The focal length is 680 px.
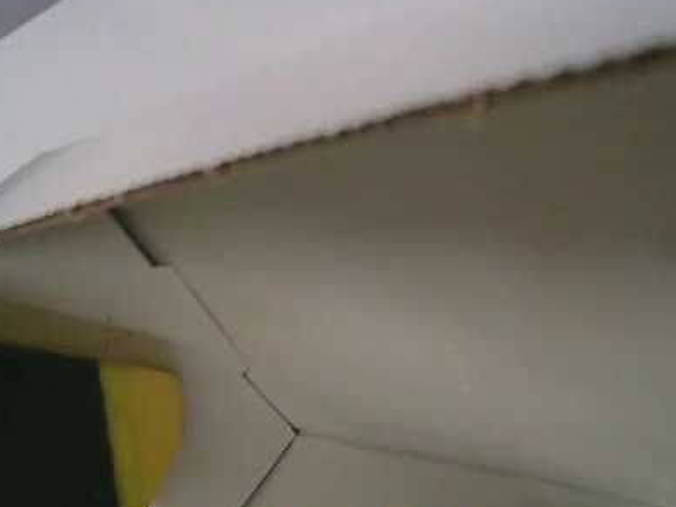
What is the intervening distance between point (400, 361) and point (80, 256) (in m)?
0.07

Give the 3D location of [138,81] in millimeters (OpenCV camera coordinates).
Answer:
(-140, -120, 481)

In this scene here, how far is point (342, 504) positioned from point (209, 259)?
6.9cm

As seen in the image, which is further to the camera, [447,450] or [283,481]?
[283,481]

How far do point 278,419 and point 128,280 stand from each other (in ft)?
0.19

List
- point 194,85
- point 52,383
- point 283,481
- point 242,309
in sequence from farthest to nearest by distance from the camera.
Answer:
point 194,85
point 283,481
point 242,309
point 52,383

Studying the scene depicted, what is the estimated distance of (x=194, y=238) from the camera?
14.0cm

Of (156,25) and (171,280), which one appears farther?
(156,25)

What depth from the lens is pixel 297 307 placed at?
139mm

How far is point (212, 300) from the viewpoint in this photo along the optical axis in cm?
15.6

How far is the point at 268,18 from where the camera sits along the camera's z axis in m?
0.51

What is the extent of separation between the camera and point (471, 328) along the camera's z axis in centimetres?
11.5

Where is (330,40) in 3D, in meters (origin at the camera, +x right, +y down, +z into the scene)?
(-0.005, -0.149, 0.479)

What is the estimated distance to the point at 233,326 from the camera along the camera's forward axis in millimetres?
161

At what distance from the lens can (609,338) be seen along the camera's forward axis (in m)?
0.10

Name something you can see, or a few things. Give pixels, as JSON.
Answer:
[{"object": "card panel", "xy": [521, 268]}]

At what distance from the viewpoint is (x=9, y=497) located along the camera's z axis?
4.60 inches

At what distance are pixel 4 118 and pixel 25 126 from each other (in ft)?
0.07
